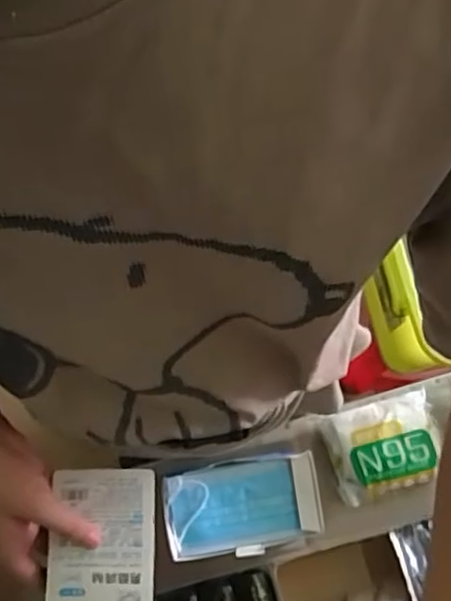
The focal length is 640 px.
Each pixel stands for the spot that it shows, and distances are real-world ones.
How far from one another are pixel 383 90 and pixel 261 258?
0.303 ft

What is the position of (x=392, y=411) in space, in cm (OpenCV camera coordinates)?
(21.3, 14.3, 81.4)

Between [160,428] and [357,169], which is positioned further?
[160,428]

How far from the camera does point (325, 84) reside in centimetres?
24.4

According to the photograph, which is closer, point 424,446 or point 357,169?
point 357,169

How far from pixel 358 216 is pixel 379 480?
567 millimetres

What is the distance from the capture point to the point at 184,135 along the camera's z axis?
9.80 inches

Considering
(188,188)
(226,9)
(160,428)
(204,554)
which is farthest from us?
(204,554)

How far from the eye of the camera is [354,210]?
0.955 feet

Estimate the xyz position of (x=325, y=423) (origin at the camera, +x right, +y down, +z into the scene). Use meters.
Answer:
(0.129, 0.159, 0.822)

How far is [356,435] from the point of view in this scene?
806mm

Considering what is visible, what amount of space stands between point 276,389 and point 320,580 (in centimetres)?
42.9

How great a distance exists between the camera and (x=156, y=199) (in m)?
0.274

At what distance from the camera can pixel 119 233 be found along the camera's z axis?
0.960ft

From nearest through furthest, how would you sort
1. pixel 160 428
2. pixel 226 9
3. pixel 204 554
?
pixel 226 9, pixel 160 428, pixel 204 554

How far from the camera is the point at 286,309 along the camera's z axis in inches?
14.15

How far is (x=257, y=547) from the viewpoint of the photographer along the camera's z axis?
75.7 centimetres

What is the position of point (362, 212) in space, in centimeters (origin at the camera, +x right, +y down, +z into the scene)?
(6.1, -3.8, 29.4)

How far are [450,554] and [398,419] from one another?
40.5 centimetres

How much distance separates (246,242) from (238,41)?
93 millimetres

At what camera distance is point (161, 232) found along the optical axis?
0.293 meters

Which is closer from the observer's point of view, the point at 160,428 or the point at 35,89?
the point at 35,89

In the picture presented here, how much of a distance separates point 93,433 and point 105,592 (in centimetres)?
13.2
